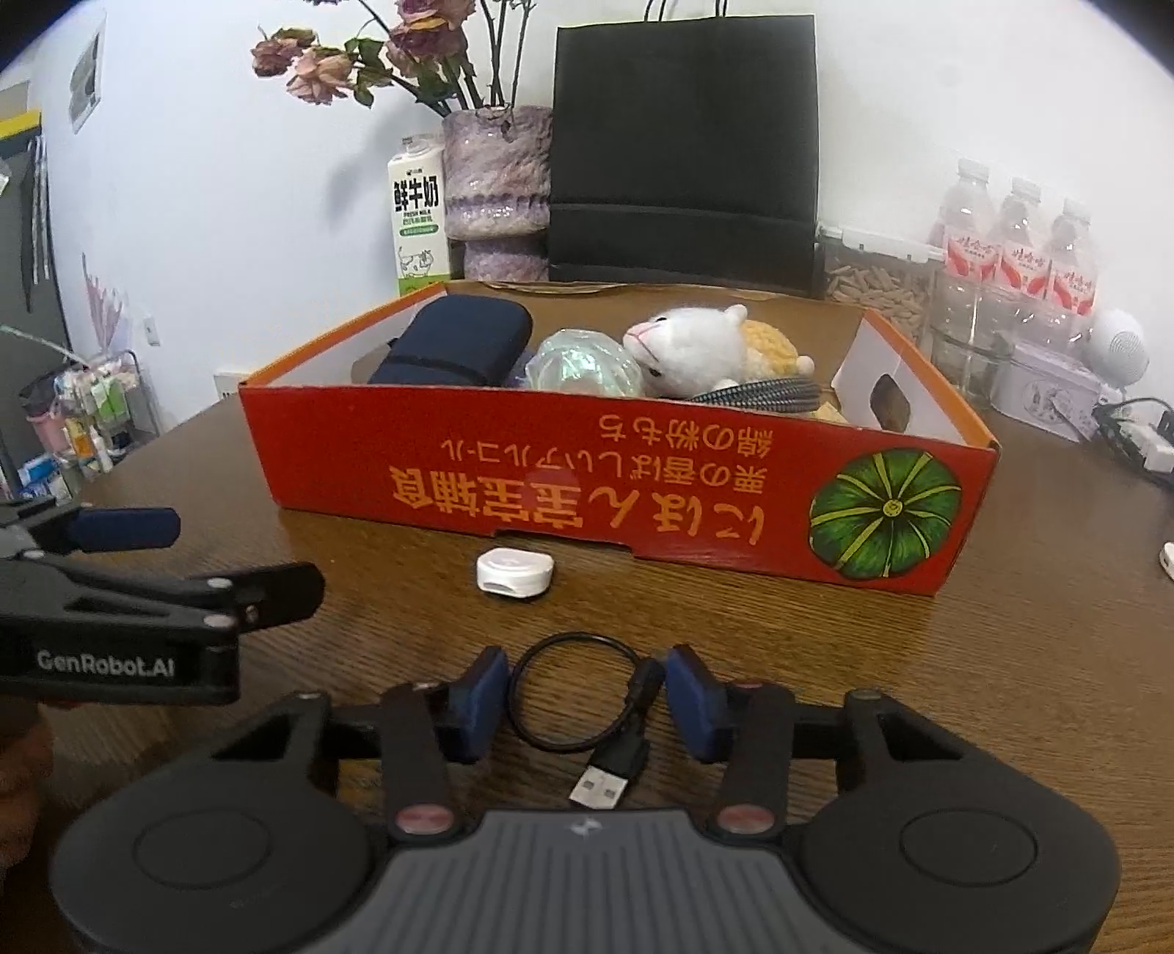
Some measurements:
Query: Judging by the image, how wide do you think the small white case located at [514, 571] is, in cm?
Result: ~2.8 centimeters.
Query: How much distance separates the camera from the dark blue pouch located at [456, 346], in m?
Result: ~0.272 meters.
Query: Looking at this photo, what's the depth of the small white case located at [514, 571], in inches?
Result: ~7.6 inches.
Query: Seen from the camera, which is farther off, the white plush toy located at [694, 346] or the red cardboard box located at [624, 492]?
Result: The white plush toy.
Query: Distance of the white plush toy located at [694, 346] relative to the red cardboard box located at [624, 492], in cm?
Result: ~9.9 centimeters.
